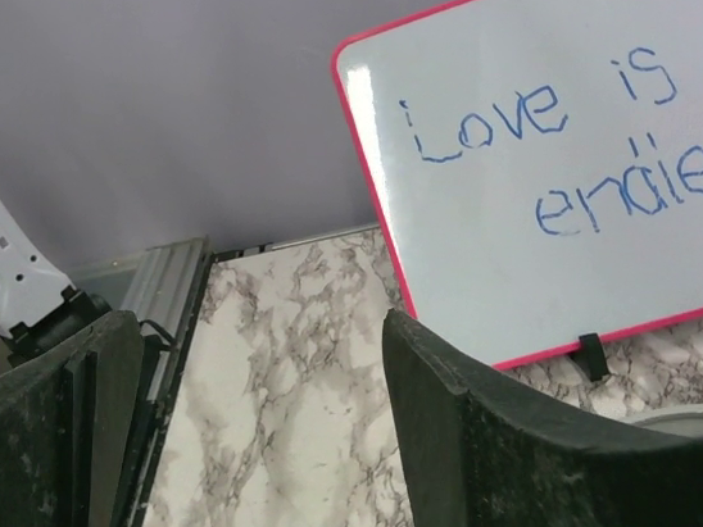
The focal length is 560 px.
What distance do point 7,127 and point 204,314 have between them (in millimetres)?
356

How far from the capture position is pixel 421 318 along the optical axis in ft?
1.490

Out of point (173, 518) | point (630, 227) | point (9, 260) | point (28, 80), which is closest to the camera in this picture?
point (9, 260)

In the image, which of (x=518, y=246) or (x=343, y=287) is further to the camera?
(x=343, y=287)

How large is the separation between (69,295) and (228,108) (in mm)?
315

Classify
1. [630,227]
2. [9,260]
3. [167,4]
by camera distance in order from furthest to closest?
[167,4] → [630,227] → [9,260]

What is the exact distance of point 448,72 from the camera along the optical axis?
0.472 meters

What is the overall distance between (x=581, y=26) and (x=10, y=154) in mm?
661

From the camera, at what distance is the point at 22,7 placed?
57.0cm

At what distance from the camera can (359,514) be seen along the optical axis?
39.8 centimetres

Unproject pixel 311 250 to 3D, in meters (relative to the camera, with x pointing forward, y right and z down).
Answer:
(0.676, -0.051, -0.016)

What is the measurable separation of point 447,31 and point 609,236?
0.692 feet

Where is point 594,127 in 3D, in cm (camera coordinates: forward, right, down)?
(46.2, 18.9, -10.7)

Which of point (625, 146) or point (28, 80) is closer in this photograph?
point (625, 146)

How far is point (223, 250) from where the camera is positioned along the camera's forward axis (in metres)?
0.767

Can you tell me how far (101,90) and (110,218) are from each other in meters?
0.182

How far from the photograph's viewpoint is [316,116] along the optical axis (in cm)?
65.9

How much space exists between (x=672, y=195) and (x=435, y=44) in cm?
21.8

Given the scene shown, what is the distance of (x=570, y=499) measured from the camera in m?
0.055

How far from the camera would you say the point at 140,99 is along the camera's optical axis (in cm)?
63.8

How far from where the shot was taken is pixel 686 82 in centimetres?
46.2

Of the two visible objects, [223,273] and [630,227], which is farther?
[223,273]

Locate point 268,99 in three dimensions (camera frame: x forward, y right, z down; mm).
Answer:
(645, -99, -194)
